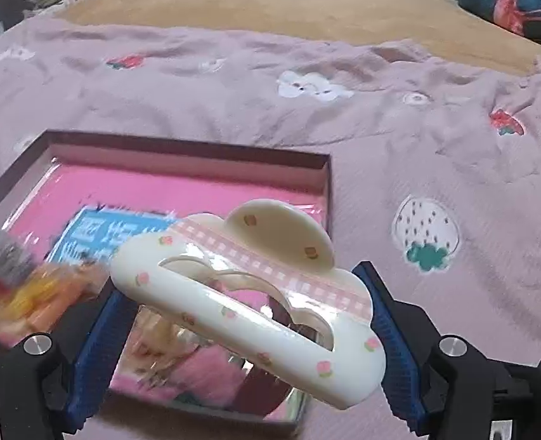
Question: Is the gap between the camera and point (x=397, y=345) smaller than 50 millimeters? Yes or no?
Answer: No

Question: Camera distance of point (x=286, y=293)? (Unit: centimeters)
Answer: 9.6 centimeters

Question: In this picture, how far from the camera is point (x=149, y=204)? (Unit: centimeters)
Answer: 33.9 centimeters

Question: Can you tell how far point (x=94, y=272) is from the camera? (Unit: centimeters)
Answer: 26.8 centimeters

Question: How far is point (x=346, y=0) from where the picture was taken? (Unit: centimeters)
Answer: 84.4 centimeters

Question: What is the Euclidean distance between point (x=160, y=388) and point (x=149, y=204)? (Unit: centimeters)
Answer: 17.9 centimeters

